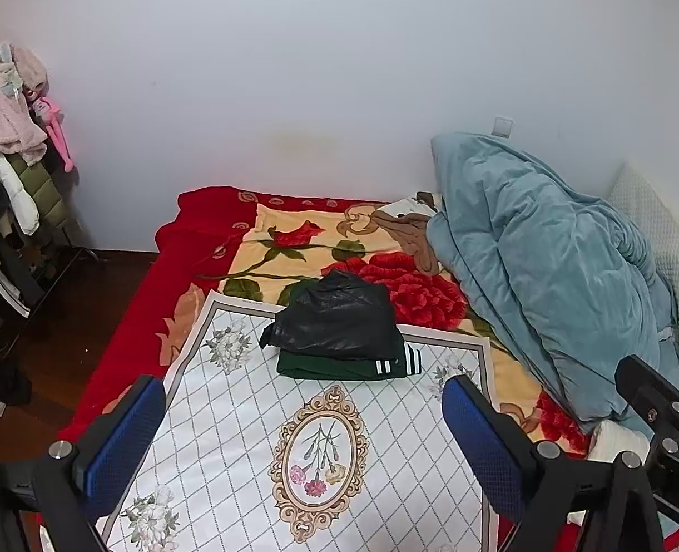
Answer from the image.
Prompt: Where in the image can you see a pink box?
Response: There isn't a pink box in this view.

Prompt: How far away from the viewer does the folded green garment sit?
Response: 766 millimetres

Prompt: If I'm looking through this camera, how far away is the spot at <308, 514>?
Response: 550 millimetres

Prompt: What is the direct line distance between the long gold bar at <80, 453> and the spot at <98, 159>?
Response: I can't answer that: there isn't a long gold bar in the photo.

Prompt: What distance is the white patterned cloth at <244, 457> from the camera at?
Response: 632 millimetres

